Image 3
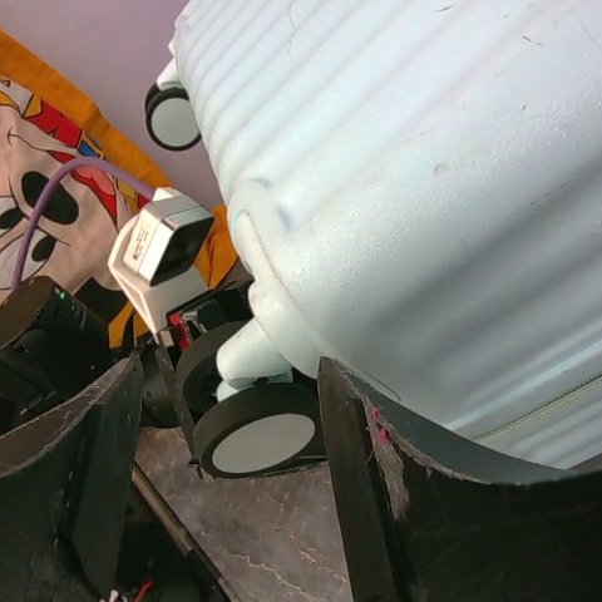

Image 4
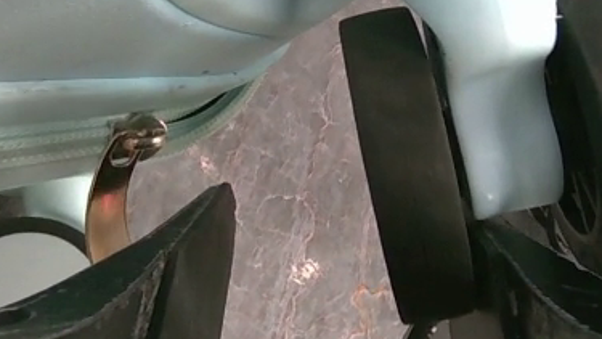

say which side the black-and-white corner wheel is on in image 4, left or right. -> Right.
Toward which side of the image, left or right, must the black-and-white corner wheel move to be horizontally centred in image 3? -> Right.
